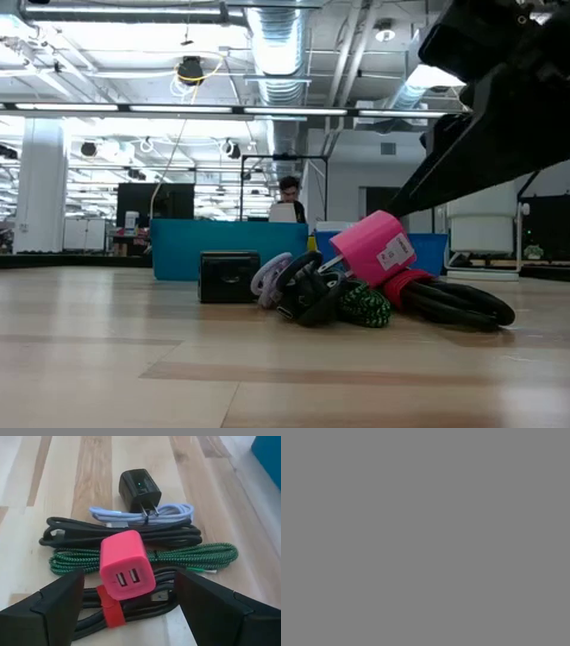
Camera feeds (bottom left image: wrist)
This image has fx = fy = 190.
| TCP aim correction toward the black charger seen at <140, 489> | 17mm to the right, 39mm up. |
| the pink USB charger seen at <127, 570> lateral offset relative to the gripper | 1mm to the left. |
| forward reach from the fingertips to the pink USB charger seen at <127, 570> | 13mm. |
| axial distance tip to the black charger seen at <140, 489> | 101mm. |
